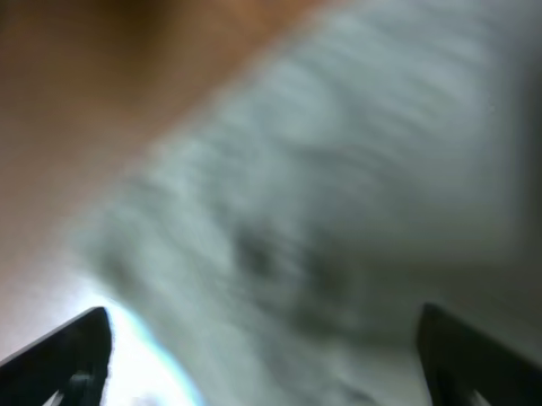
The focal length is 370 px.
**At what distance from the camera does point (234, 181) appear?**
14.8 centimetres

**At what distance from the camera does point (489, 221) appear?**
13.6 centimetres

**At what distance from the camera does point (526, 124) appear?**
13.5 centimetres

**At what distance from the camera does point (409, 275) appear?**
14.0 centimetres

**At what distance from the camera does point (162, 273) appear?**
15.2 centimetres

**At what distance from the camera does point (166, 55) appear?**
15.2 centimetres

